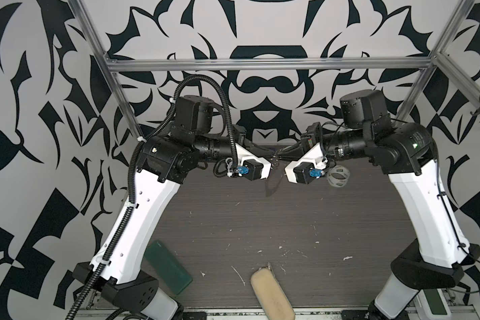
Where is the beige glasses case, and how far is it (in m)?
(272, 298), 0.766 m
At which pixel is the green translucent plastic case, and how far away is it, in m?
(168, 266), 0.853 m
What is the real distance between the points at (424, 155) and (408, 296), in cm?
32.7
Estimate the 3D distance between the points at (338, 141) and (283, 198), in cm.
59.4
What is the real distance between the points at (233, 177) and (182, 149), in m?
0.145
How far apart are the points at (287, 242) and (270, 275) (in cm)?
14.8
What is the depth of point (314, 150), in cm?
48.4
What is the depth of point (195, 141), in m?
0.461
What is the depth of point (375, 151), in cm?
41.5
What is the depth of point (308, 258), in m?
0.890
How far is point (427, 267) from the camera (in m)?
0.453
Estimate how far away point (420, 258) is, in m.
0.487
